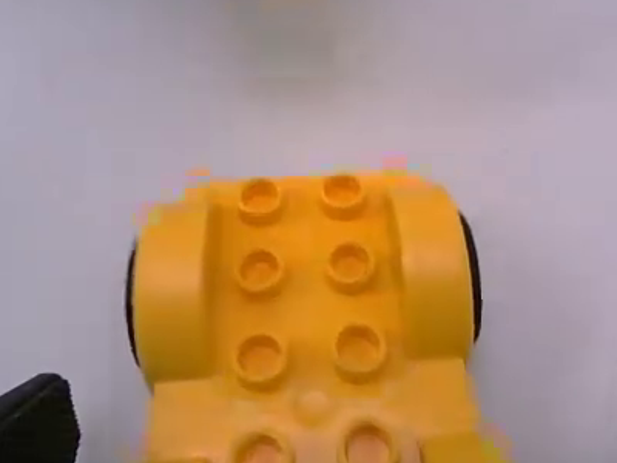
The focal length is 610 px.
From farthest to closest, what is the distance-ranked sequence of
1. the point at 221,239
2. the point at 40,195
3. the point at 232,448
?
the point at 40,195
the point at 221,239
the point at 232,448

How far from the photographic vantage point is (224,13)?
194 millimetres

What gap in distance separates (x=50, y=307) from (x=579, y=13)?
173mm

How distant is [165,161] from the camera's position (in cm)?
16.0

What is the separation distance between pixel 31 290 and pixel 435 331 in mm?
92

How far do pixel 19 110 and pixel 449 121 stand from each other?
0.395ft

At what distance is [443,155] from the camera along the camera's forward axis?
155 millimetres

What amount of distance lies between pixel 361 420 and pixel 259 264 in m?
0.034

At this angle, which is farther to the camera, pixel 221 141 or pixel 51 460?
pixel 221 141

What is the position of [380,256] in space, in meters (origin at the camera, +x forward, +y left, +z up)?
(0.113, -0.013, -0.005)

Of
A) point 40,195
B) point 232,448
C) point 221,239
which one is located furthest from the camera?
point 40,195

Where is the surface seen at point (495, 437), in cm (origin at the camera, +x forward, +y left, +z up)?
(11.6, -3.6, -3.9)

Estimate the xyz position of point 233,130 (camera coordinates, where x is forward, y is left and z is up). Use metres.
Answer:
(0.165, 0.020, 0.027)

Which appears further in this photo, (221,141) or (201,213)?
(221,141)

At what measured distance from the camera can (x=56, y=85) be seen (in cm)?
17.9

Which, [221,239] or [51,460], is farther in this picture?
[221,239]

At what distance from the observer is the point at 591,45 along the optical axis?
0.572 ft

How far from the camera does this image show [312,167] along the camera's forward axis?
0.510 ft

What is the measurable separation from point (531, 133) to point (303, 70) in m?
0.068

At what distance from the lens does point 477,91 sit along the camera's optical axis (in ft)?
0.545

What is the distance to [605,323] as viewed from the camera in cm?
12.6

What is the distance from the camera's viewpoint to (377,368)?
0.099 meters

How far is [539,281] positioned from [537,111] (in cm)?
5.3
